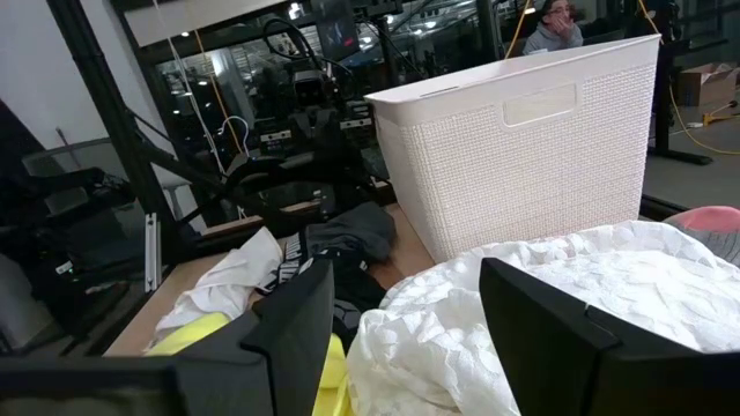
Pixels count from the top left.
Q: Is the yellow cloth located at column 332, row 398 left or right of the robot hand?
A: left
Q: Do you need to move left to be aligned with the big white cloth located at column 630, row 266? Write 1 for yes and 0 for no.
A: 0
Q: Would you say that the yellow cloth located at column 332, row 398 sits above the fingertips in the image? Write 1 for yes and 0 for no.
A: 0
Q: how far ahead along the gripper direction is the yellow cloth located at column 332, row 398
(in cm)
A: 12.0
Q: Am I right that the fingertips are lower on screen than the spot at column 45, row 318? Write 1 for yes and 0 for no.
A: 0
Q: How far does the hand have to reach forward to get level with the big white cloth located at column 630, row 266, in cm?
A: 12.9
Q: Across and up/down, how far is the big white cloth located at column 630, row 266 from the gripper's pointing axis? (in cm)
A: right: 16.3, down: 7.0
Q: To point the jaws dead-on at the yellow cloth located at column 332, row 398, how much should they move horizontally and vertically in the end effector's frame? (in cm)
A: left: 4.5, down: 17.9
